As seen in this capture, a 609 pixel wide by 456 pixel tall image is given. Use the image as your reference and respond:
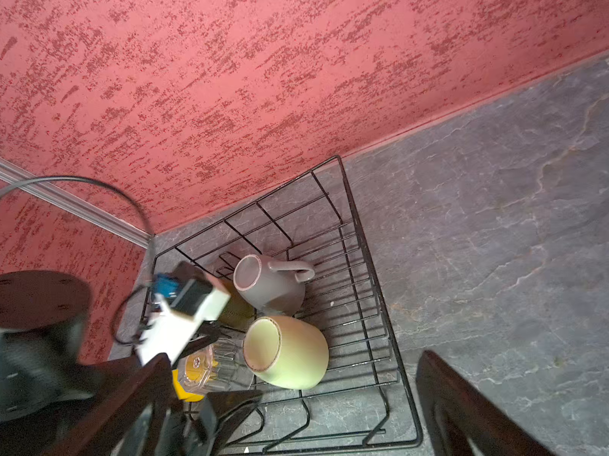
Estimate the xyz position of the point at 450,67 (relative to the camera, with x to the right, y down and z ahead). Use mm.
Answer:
(236, -244, 427)

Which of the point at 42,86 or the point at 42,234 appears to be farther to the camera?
the point at 42,234

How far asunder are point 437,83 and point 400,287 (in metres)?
0.330

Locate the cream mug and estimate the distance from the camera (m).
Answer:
(289, 351), 0.300 m

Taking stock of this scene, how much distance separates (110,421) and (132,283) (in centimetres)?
93.4

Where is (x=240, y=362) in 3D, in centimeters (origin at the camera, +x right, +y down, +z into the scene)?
(-10.0, 19.3, 39.1)

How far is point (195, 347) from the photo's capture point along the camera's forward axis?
0.309 m

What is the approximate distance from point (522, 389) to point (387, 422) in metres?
0.148

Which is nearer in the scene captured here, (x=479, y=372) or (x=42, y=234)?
(x=479, y=372)

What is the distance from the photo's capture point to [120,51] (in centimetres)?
38.9

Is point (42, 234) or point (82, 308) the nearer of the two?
point (82, 308)

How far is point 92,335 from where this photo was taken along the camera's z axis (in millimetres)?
698

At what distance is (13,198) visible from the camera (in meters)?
0.607

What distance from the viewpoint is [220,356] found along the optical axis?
36.7 cm

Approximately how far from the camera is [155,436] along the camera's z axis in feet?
0.276

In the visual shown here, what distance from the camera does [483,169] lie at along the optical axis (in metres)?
0.404

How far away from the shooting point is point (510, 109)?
0.424m

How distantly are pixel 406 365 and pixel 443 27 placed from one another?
446 mm
